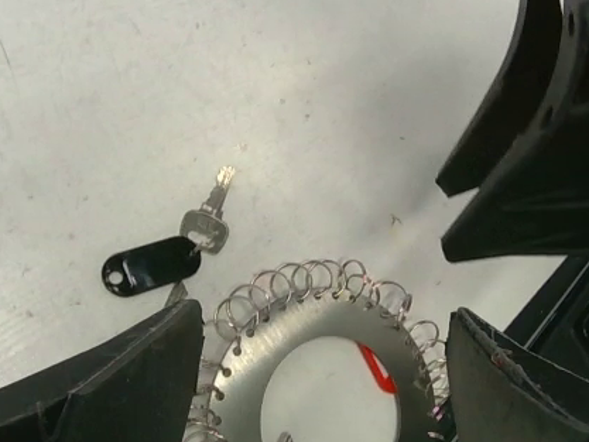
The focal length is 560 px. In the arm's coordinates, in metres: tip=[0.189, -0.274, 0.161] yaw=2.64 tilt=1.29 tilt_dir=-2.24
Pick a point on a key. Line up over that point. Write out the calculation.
Key: at (204, 225)
Spot straight below the gripper: (184, 377)
Offset right in the image ≈ 0.001 m
Offset up in the image ≈ 0.078 m
Image right, in the arm's axes = (cos(yaw), sin(yaw)) = (cos(2.64), sin(2.64)) = (-0.877, 0.481)
Image up, in the arm's axes = (-sin(yaw), cos(yaw)) = (-0.481, -0.877)
Move = offset right × image right + offset up × image up = 0.001 × (-0.877, 0.481) + 0.078 × (-0.481, -0.877) = (-0.038, -0.068) m
Target = tip + move = (0.189, -0.274) + (-0.038, -0.068) = (0.151, -0.342) m
Length of the move = √((-0.038)² + (-0.068)²) = 0.078 m
Lined up to begin with (within 0.02 m)? 0.078 ≥ 0.02, so no
